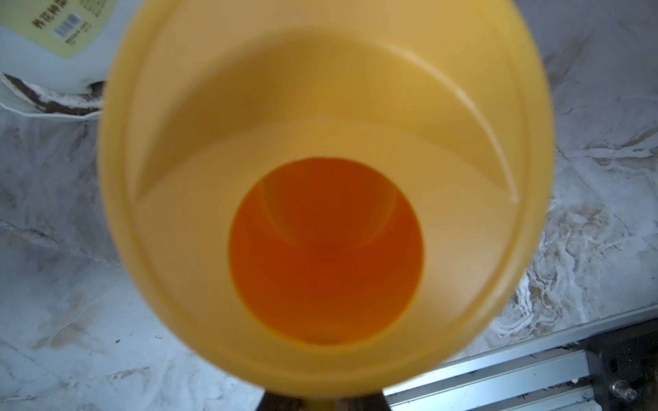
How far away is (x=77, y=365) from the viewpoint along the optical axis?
0.589 feet

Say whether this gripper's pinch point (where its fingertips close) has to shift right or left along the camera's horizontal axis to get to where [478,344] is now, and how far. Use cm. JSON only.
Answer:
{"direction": "right", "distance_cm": 12.5}

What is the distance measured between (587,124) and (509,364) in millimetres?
191

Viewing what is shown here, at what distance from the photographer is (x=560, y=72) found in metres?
0.179

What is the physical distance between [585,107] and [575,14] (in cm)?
6.7

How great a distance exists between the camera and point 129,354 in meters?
0.180

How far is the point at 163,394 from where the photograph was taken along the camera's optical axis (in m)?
0.183

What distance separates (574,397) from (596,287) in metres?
0.089

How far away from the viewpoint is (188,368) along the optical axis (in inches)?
7.16

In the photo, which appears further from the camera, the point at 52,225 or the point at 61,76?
the point at 52,225

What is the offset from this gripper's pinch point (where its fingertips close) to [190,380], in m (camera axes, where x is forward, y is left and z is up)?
(0.087, 0.108, -0.073)

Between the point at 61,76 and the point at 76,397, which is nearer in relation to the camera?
the point at 61,76

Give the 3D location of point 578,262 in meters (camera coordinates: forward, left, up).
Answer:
(0.187, -0.207, -0.037)

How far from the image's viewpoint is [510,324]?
7.39 inches

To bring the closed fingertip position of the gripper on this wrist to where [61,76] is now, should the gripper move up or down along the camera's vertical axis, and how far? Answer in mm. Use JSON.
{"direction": "up", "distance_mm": 128}

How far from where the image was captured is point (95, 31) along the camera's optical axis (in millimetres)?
129

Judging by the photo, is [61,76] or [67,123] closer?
[61,76]

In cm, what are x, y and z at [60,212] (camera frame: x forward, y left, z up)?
(17.4, 20.0, 0.2)

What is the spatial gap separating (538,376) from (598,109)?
0.207 m

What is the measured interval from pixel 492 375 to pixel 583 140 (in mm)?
192

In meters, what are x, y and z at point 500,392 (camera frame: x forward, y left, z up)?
(0.190, -0.146, -0.138)

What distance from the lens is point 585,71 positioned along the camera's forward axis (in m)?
0.179

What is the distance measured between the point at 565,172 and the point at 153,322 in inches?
13.56

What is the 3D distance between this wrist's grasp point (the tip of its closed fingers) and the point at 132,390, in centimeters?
19.3

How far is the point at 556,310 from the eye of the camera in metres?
0.188
